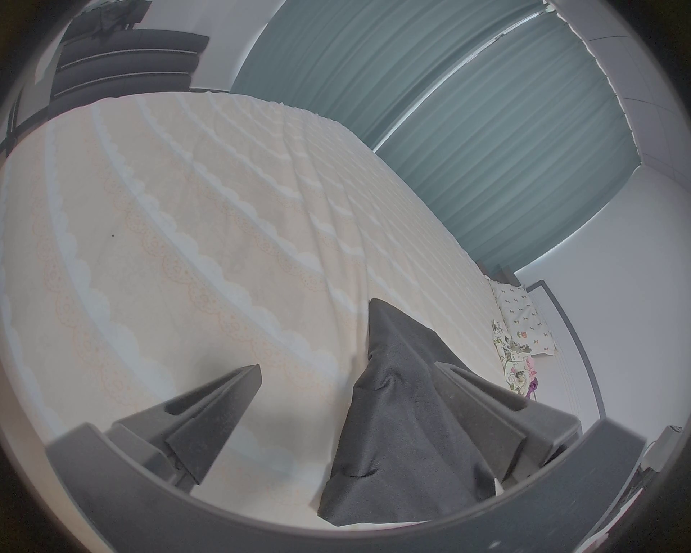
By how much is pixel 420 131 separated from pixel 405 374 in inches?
63.36

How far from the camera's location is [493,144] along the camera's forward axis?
99.2 centimetres

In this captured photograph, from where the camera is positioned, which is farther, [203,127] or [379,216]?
[379,216]

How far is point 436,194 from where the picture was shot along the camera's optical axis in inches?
54.22

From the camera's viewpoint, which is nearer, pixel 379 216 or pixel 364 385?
pixel 364 385

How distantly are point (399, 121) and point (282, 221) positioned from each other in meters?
1.506

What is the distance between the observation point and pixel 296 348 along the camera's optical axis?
133 millimetres

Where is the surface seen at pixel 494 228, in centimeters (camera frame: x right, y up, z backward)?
(134.7, 43.7, -137.9)

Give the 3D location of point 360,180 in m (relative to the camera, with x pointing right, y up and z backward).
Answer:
(0.043, 0.260, -0.475)

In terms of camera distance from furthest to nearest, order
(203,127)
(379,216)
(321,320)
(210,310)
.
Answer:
(379,216), (203,127), (321,320), (210,310)

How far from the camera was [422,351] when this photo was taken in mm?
185

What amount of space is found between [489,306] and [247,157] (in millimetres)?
1158

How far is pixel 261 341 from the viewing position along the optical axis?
120mm

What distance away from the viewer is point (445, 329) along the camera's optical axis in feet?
1.062

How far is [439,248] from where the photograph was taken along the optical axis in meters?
0.658

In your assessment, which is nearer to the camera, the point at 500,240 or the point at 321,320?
the point at 321,320

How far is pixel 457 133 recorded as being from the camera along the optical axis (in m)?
1.045

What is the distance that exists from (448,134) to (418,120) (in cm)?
25.4

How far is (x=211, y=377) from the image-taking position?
87 millimetres

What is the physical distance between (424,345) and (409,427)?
0.299ft

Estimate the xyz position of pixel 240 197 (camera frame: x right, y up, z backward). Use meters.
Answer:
(-0.111, 0.085, -0.176)

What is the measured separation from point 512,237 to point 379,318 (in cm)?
198.3

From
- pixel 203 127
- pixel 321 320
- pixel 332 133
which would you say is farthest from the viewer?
pixel 332 133
